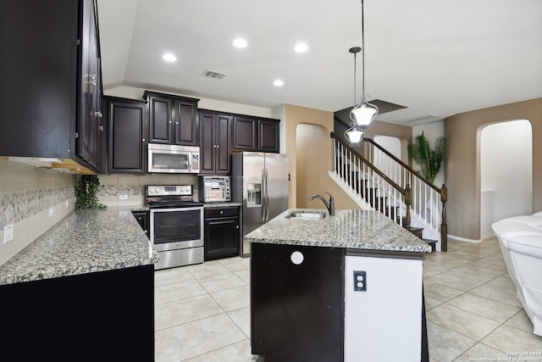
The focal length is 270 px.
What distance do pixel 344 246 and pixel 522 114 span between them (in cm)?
546

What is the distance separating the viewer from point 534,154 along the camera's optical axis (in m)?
4.77

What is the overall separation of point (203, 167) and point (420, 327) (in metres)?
3.69

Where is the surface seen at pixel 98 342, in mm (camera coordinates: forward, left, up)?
(1281, 807, -753)

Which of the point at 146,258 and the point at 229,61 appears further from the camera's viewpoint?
the point at 229,61

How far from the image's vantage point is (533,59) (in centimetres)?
327

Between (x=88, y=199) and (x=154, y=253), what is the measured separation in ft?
9.66

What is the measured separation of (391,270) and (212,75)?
3.29m

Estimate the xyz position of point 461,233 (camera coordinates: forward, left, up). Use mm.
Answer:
(5875, -4099, -1127)

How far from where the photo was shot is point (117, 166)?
382 cm

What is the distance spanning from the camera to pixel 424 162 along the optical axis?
636 centimetres

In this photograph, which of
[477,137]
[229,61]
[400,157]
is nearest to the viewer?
[229,61]

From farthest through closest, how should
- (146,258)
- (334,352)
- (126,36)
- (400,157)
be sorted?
(400,157)
(126,36)
(334,352)
(146,258)

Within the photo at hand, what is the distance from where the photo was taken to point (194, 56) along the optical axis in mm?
3191

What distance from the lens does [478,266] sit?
411 cm

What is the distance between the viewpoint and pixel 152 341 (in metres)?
1.40

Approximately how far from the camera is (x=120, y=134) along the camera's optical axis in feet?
12.6

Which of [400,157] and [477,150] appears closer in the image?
[477,150]

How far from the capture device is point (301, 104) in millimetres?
5211

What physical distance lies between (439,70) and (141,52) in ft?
12.2

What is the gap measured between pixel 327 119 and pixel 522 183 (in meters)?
4.54

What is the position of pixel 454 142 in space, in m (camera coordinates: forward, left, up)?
(5.97, -4.00, 0.83)
